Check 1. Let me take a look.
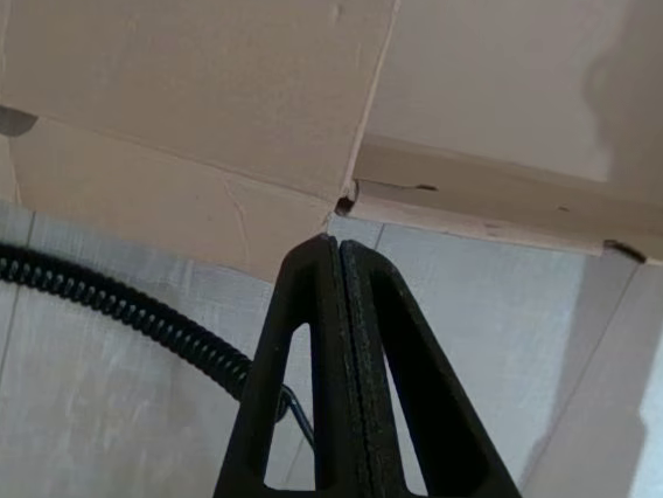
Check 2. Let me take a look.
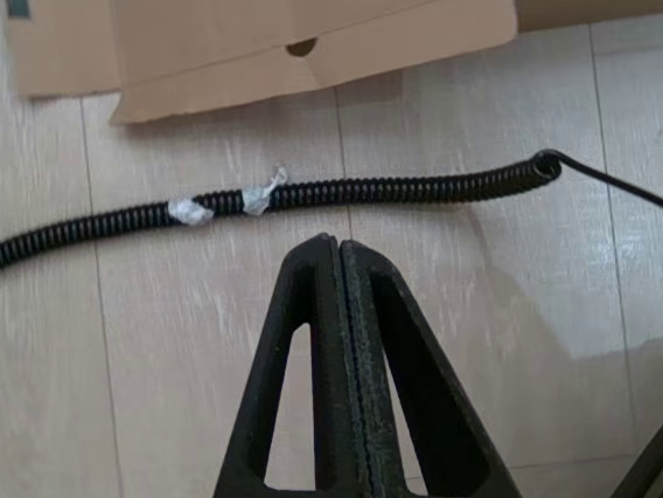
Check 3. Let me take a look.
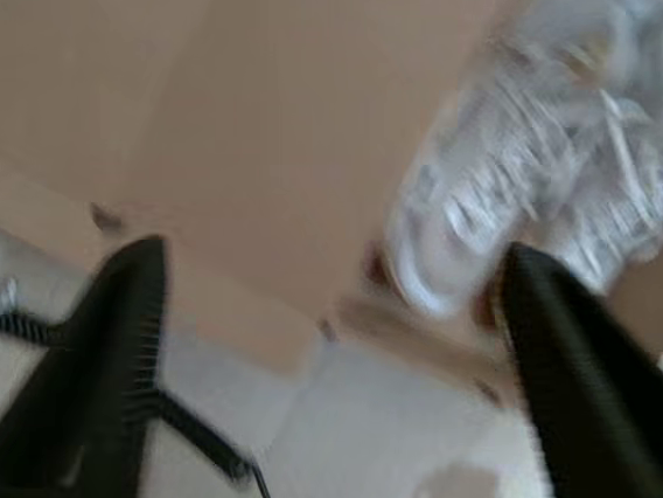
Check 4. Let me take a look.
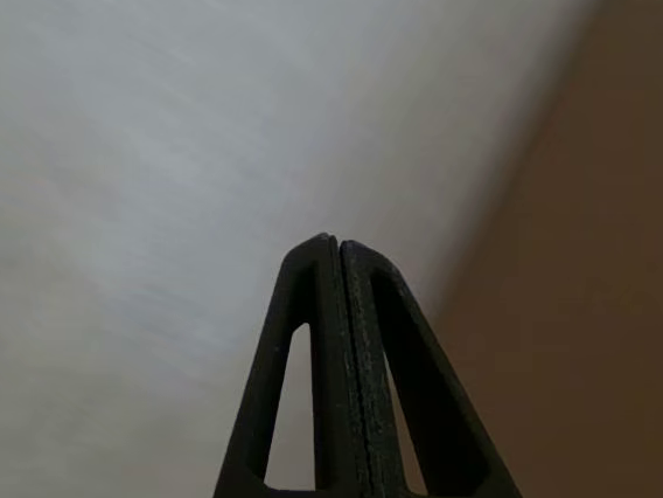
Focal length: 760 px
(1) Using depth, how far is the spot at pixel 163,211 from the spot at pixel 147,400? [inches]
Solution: 2.5 inches.
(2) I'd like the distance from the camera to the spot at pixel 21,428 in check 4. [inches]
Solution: 8.8 inches.
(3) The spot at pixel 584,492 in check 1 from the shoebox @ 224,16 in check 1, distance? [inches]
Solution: 20.2 inches.
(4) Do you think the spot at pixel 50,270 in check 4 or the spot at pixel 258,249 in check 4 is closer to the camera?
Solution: The spot at pixel 50,270 in check 4.
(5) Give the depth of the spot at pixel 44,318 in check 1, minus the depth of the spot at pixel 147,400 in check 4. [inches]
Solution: 8.1 inches.
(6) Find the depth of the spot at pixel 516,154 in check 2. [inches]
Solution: 25.0 inches.
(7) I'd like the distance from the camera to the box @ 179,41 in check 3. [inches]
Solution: 19.1 inches.
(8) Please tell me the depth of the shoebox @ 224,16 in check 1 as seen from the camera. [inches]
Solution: 12.5 inches.
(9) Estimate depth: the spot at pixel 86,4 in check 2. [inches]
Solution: 25.0 inches.
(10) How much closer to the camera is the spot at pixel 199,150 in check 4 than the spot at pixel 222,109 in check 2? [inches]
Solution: 16.1 inches.
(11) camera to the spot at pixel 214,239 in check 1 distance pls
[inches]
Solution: 13.5 inches.
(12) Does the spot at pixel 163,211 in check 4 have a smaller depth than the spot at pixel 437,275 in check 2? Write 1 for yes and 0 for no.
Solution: 1
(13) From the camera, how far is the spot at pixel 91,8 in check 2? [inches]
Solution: 25.0 inches.
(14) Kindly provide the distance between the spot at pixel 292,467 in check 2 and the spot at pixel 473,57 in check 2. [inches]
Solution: 14.3 inches.
